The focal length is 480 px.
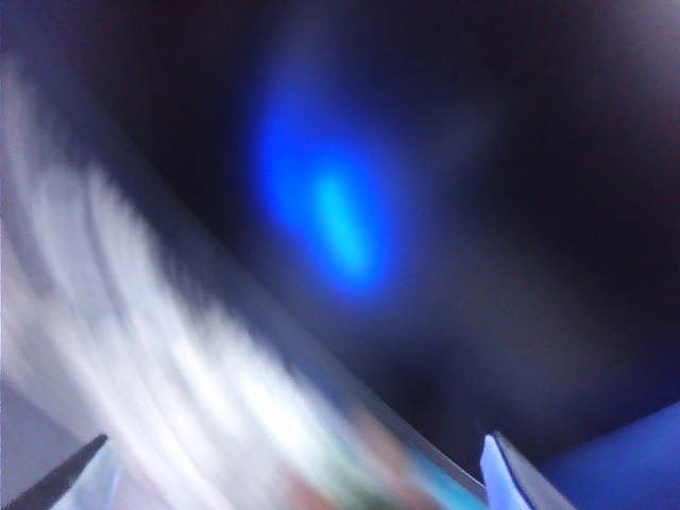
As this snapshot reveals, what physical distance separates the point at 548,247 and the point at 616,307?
0.208 ft

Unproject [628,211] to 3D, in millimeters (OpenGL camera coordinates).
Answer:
(178, 26, -306)

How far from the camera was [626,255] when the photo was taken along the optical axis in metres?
0.317

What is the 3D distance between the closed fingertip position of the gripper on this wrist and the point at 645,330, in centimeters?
32.0

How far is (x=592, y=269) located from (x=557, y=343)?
0.208 ft

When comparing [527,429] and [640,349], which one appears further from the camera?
[527,429]

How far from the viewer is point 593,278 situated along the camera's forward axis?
329 mm

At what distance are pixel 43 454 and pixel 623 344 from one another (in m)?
0.507

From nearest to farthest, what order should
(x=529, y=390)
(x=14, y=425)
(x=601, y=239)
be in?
(x=601, y=239), (x=529, y=390), (x=14, y=425)

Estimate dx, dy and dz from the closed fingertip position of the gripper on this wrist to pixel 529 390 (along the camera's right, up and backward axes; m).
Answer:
(0.151, -0.069, -0.280)

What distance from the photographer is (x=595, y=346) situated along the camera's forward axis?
0.348m

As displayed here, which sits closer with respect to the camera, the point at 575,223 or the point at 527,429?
the point at 575,223

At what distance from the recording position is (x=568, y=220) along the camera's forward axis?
31.8 centimetres

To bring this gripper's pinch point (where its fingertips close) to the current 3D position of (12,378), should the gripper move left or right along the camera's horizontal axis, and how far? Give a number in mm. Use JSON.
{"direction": "left", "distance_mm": 328}

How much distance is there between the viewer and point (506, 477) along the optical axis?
8.4cm

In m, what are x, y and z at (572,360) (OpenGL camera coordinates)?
(0.166, -0.079, -0.357)

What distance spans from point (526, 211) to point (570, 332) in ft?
0.317

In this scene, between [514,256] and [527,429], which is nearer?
[514,256]

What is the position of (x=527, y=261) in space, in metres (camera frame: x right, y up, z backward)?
(0.126, -0.006, -0.337)

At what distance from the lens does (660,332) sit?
0.330 m

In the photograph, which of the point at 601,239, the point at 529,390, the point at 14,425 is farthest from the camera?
the point at 14,425

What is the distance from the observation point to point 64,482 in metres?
0.078

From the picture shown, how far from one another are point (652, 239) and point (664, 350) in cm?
8.3

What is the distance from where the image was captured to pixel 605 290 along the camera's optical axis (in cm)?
33.0

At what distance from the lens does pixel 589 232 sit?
31.8 cm

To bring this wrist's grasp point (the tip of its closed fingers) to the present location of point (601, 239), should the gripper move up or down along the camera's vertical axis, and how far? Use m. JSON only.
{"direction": "up", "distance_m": 0.046}

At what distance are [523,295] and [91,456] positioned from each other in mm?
314
